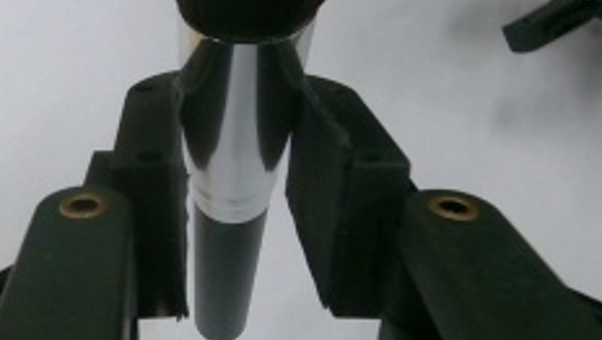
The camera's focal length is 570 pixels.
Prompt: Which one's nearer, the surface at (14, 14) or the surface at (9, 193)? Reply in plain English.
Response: The surface at (9, 193) is in front.

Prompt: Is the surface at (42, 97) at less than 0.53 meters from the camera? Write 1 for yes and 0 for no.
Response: 1

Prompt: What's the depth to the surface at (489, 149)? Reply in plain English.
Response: Roughly 0.343 meters.

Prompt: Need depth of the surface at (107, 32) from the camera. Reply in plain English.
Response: 0.370 meters, roughly.

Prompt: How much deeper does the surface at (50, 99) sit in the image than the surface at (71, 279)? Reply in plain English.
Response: The surface at (50, 99) sits 0.264 meters further back.

